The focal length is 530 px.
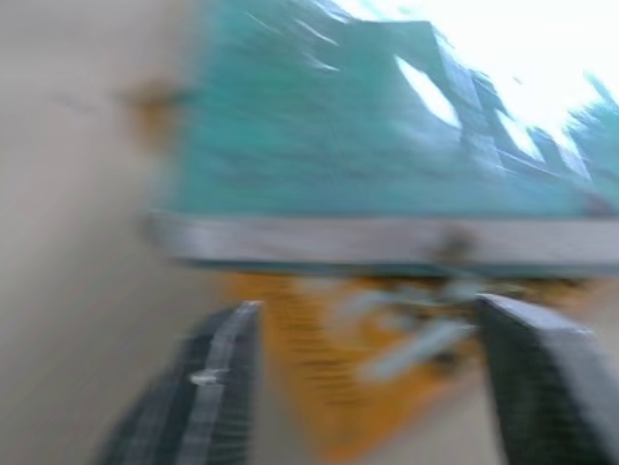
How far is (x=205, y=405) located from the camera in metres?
0.07

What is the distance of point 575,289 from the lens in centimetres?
16.2

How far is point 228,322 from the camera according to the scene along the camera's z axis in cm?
8.6

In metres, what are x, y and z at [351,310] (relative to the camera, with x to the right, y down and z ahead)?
(0.012, 0.022, 0.150)

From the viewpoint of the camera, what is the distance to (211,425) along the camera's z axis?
65mm

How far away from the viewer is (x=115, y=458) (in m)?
0.06

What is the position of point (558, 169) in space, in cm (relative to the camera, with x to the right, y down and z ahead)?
(7.2, -1.8, 15.2)

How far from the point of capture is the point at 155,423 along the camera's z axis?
65 mm

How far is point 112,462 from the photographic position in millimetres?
62

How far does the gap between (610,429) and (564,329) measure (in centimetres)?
1.9

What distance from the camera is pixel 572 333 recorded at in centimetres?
7.5

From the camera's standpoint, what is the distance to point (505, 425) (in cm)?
8.5

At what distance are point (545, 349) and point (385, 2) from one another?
154 mm

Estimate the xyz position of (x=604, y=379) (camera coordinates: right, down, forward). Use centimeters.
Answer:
(3.8, 1.9, 6.7)
